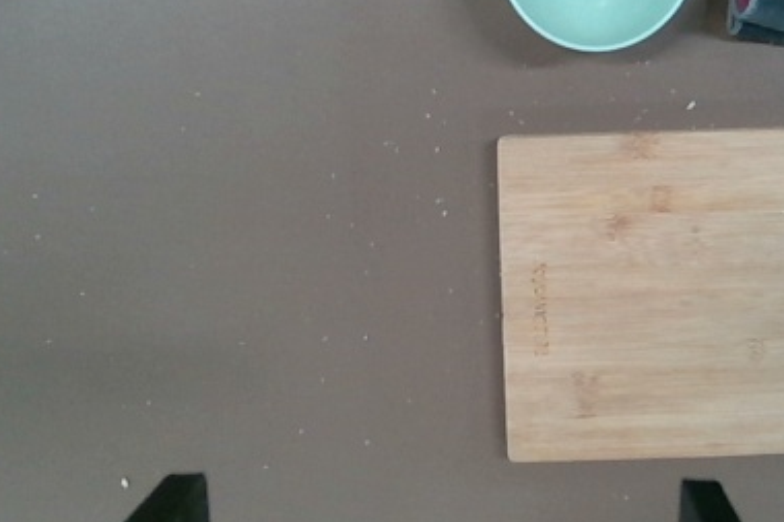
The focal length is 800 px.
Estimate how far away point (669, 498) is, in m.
0.603
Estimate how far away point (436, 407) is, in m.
0.588
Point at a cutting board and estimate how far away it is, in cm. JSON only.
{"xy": [667, 256], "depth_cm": 55.1}
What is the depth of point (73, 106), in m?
0.544
